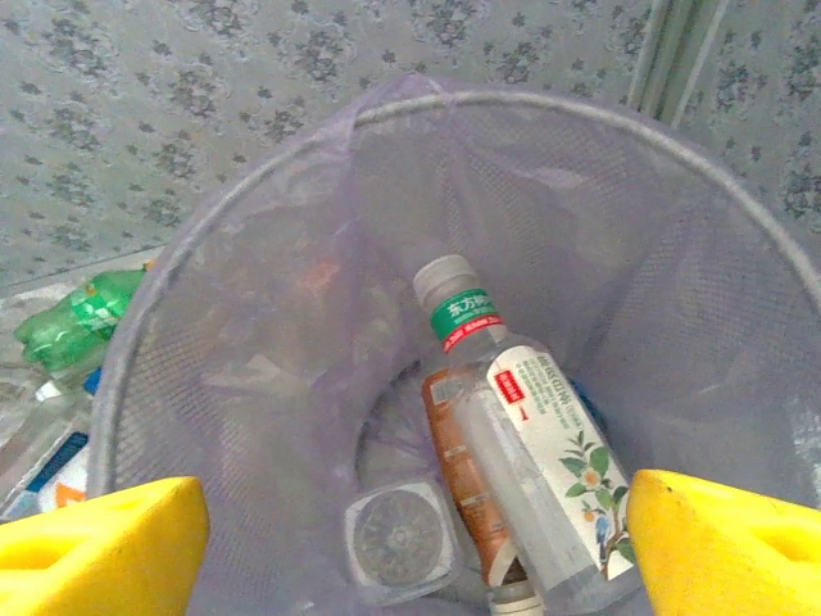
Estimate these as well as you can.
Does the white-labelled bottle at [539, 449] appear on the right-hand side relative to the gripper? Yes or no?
yes
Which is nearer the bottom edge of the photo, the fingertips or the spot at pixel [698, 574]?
The spot at pixel [698, 574].
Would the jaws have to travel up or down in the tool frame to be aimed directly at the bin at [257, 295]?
Down.
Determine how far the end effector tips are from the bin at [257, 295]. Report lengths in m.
About 0.171 m.
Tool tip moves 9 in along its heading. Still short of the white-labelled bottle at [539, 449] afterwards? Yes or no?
no
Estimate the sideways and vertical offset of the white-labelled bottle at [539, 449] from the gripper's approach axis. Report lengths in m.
Right by 0.063 m, down by 0.099 m.
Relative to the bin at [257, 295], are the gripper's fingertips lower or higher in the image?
Lower.
